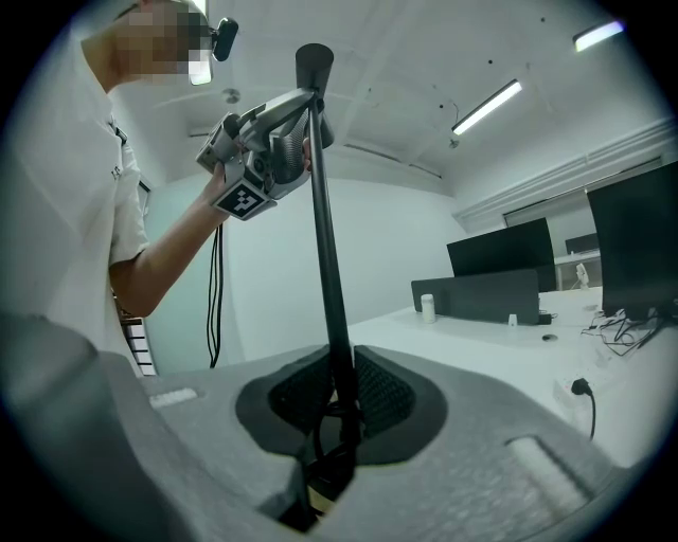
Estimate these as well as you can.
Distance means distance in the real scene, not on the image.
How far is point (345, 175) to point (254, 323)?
~2.32 m
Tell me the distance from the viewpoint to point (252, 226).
~1.63 m
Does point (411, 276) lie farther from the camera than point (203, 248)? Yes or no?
yes
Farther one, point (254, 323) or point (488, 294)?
point (254, 323)
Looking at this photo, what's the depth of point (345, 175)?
~2.22 m
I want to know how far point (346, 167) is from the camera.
~2.27 m
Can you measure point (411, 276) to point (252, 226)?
~2.18 m
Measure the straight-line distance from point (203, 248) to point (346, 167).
~2.24 m
